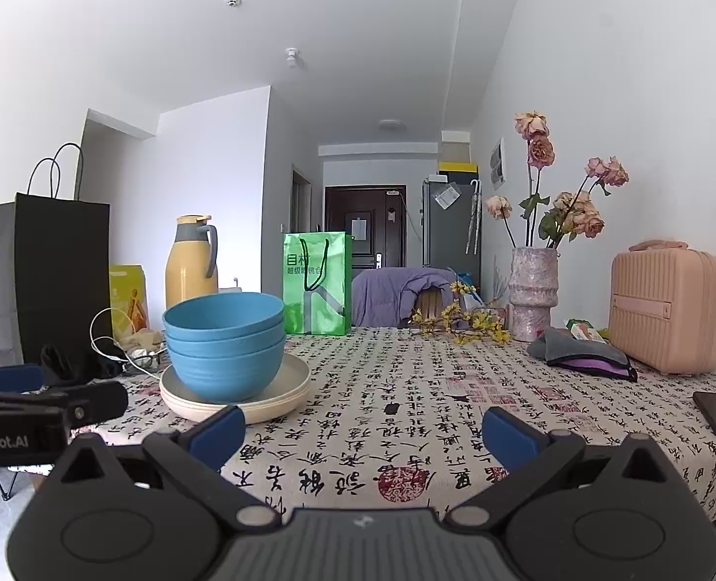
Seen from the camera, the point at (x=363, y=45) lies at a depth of 2.37m.
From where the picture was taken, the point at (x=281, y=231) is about 3.67m away.
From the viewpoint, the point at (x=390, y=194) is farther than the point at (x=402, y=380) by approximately 4.60m.
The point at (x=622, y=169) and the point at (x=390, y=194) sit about 4.54m from each other.
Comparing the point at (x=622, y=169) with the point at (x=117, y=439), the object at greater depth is the point at (x=622, y=169).
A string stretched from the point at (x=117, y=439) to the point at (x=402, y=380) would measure 0.41m.
